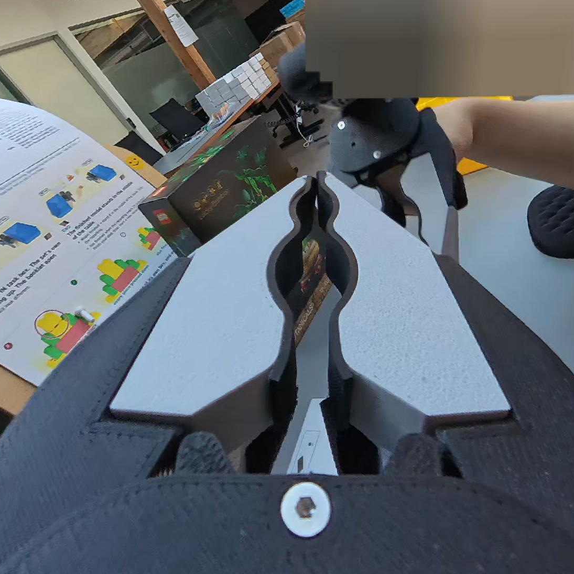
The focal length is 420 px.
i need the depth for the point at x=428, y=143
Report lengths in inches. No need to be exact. 10 in
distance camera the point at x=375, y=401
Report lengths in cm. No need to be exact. 7 cm
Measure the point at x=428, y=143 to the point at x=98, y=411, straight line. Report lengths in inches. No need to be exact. 10 in
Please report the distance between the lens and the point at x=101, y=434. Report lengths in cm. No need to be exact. 7 cm
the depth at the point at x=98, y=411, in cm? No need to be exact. 7 cm
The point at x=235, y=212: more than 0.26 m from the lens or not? Yes
